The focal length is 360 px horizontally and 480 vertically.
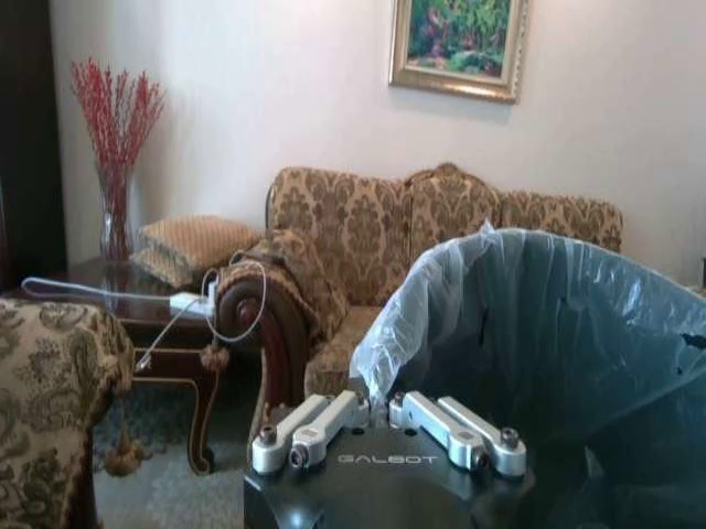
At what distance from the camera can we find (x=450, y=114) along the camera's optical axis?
7.224 ft

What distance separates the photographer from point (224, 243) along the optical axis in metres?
1.684

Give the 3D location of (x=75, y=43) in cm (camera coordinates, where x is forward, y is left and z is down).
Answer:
(188.1, 148.9, -87.8)

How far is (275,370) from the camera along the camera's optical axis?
4.320 ft

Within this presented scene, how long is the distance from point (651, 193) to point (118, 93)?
10.916ft

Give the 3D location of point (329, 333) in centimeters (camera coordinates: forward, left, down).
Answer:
(143.5, 11.5, 20.2)

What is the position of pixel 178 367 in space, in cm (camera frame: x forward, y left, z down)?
(134.4, 67.8, 28.8)

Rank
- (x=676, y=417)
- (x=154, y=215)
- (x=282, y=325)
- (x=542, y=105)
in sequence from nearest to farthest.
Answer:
(x=676, y=417), (x=282, y=325), (x=154, y=215), (x=542, y=105)

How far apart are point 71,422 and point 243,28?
69.44 inches

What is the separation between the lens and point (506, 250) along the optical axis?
0.805 feet

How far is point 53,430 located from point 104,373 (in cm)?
11.1

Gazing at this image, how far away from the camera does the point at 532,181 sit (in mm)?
2319

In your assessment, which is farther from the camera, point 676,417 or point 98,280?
point 98,280

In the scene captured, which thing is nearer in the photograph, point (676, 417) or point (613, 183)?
point (676, 417)

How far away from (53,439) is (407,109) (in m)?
1.971

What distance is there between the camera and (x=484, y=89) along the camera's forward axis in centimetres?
219.4

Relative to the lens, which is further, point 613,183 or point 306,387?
point 613,183

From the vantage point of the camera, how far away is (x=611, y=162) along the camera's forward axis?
7.807 ft

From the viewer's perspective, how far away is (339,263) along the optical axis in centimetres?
186.2

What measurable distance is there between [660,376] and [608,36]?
2715 mm

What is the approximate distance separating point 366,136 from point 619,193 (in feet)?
5.754

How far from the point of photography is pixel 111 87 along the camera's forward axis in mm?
1874

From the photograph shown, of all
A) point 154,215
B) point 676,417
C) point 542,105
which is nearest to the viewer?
point 676,417
